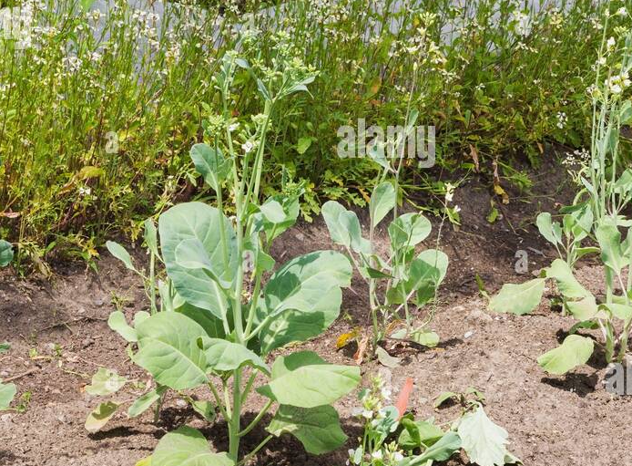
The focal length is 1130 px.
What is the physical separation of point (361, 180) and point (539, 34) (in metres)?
1.09

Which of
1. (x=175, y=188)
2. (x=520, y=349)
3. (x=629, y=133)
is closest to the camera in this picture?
(x=520, y=349)

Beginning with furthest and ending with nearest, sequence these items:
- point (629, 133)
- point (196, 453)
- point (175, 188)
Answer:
1. point (629, 133)
2. point (175, 188)
3. point (196, 453)

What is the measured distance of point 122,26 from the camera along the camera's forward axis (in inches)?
158

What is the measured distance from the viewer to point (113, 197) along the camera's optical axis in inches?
147

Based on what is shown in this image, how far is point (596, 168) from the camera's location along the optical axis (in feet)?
10.9

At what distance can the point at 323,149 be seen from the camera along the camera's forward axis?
4.09 metres

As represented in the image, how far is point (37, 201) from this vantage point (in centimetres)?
358

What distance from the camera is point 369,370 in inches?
127

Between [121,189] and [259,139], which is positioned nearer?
[259,139]

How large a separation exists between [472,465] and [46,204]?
1594 mm

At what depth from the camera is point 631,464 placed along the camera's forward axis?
9.18 feet

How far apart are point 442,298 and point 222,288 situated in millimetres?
1354

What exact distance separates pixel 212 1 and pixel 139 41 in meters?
0.99

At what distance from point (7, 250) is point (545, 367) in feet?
4.66

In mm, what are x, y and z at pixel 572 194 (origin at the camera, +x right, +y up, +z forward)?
(998, 148, 4346)

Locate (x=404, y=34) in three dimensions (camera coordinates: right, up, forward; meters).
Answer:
(0.35, 0.78, 4.42)

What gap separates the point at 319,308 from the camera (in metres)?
2.59

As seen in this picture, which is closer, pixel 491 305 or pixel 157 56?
pixel 491 305

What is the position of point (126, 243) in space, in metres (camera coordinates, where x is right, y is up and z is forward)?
(-0.63, -0.03, 3.79)

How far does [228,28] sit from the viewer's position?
4309 mm

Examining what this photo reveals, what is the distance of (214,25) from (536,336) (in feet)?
6.35
